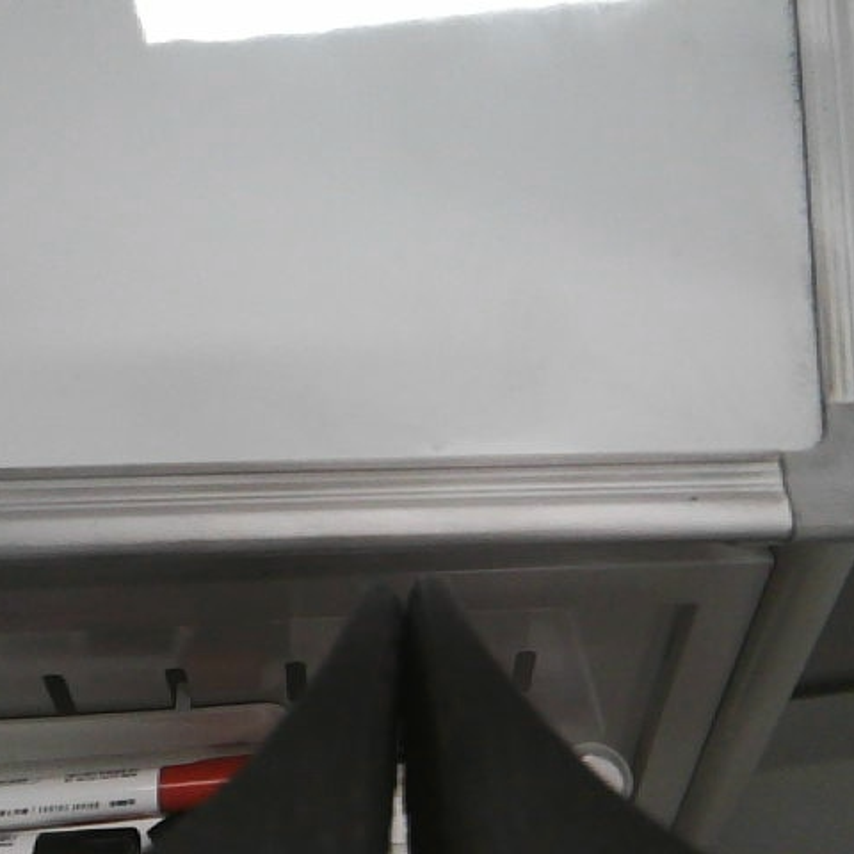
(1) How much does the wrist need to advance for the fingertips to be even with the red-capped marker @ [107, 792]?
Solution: 5.1 in
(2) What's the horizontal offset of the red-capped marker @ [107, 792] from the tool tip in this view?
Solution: left 3.9 in
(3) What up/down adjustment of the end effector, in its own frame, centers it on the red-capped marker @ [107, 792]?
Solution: down 5.9 in
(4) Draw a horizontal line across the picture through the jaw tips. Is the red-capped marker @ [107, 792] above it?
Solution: no
